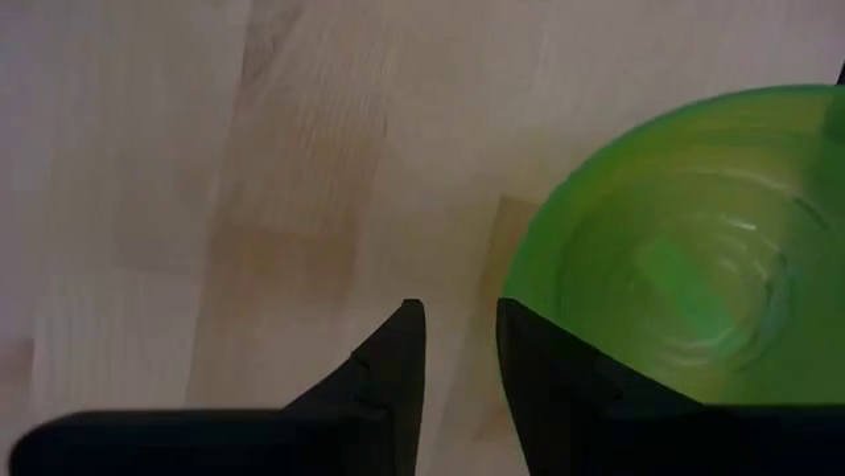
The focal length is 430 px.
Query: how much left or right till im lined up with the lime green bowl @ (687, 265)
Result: Just about 8.1 cm to the right.
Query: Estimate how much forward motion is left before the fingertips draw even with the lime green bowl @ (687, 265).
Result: Something like 4.0 cm.
